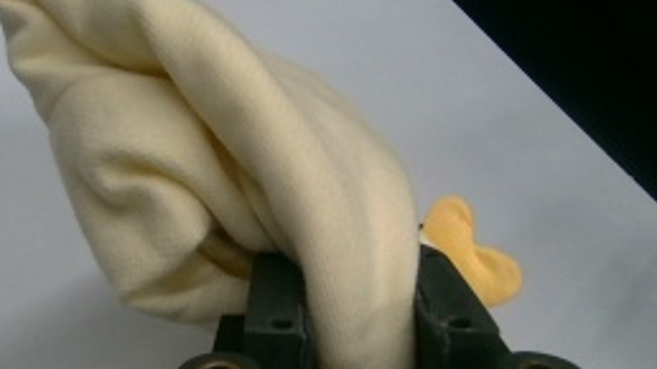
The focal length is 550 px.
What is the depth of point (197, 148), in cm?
8.9
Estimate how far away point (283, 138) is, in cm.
8.2
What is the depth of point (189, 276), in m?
0.100
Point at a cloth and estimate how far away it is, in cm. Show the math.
Pixel: (225, 164)
Edge pixels: (148, 312), (400, 167)
Apparent size = √((400 - 148)² + (312 - 167)²) = 291 px
Physical size ≈ 5.2 cm
Depth = focal length · physical size / apparent size = 550 · 5.2 / 291 = 9.8 cm
